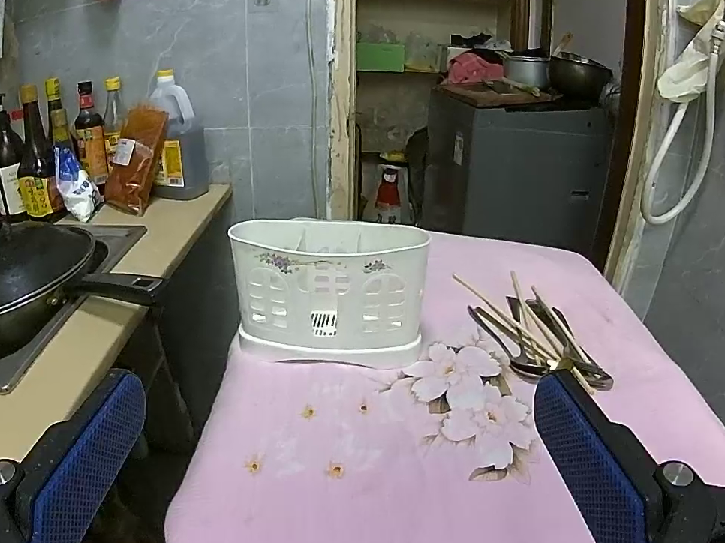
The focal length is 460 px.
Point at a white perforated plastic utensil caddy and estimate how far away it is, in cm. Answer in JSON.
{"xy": [322, 290], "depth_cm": 41.2}
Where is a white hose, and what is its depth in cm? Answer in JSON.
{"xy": [668, 141], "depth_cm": 73.3}
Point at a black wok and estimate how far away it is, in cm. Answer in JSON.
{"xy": [13, 276], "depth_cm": 51.1}
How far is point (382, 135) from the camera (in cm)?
207.7
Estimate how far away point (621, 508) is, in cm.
6.0
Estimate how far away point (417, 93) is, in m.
2.073
